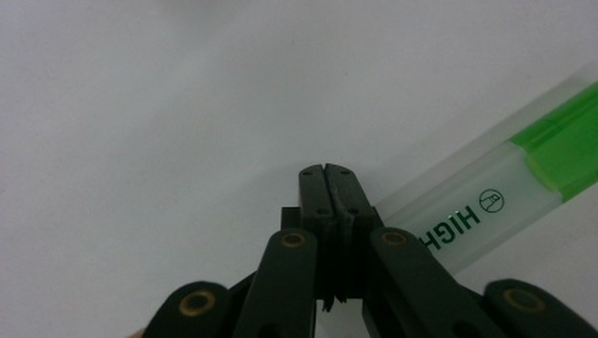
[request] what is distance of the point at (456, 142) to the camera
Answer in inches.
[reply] 4.6 in.
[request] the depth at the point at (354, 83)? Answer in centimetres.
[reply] 12.5 cm.
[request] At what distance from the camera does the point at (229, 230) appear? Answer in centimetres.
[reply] 12.4 cm.
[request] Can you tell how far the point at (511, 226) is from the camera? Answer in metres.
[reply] 0.107 m.
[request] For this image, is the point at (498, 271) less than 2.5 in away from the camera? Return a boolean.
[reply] False
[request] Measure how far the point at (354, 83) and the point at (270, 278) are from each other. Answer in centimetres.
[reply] 9.1 cm.
